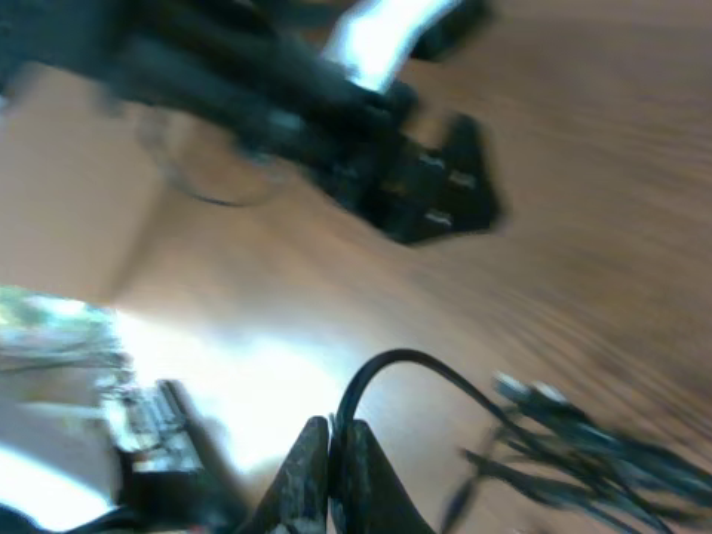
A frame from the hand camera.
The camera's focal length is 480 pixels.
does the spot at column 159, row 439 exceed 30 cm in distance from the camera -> Yes.
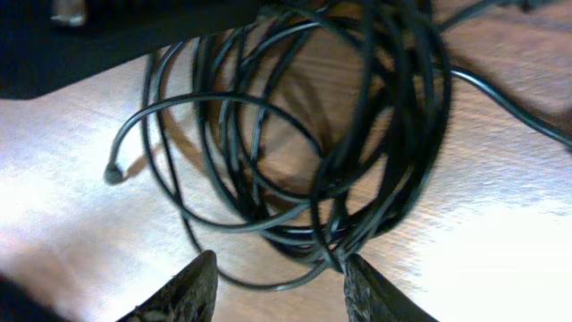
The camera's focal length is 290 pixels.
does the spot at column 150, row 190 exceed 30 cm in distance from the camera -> No.
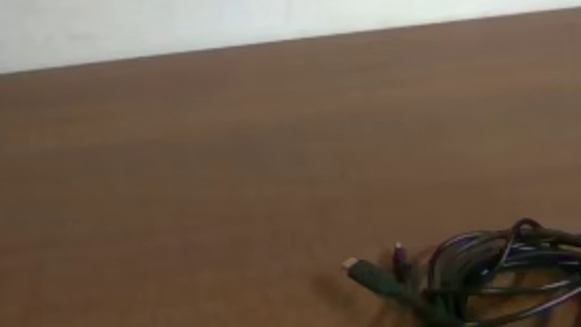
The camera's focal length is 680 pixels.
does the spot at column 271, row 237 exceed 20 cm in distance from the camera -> Yes.
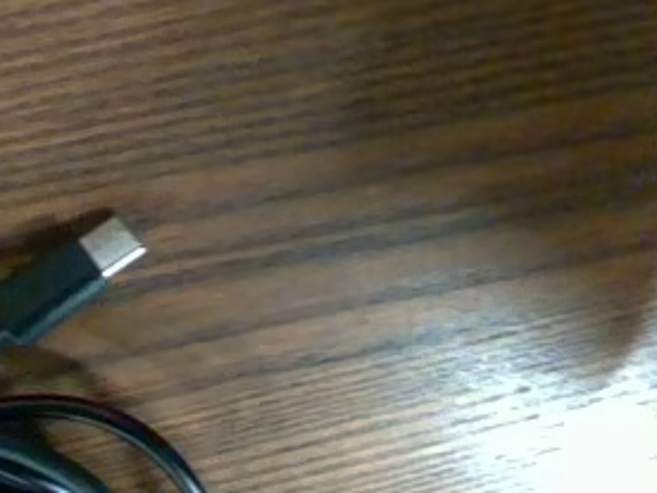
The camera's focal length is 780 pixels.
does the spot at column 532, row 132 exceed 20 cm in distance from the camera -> No.
